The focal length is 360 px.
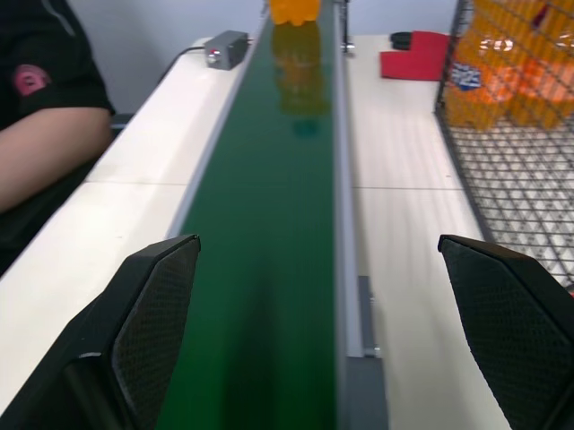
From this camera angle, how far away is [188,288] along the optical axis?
92mm

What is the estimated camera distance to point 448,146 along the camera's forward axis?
0.341 meters

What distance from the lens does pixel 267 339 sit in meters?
0.135

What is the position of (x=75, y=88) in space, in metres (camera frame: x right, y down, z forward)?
(-0.298, -0.181, 0.496)

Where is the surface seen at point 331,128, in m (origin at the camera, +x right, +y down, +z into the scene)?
(0.031, -0.061, 0.245)

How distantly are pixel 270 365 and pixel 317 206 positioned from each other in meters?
0.087

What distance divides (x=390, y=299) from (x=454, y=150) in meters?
0.187

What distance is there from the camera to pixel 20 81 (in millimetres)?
468

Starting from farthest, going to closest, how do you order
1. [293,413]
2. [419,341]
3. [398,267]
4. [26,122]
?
[26,122]
[398,267]
[419,341]
[293,413]

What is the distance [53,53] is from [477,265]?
1.953 ft

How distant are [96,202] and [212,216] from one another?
0.201 meters

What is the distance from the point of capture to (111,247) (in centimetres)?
28.5

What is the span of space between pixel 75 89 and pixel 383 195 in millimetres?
456

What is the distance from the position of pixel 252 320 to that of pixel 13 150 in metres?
0.435

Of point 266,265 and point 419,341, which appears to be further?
point 419,341

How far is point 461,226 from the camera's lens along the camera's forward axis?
26.7 cm

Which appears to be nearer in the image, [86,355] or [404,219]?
[86,355]

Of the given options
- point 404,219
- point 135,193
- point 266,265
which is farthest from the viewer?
point 135,193

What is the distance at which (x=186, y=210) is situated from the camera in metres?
0.192

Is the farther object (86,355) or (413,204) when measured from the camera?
(413,204)

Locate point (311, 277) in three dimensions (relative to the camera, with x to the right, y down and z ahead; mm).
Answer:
(11, 27, 155)

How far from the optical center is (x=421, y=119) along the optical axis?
1.252 ft

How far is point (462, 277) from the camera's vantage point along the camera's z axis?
9.1 centimetres
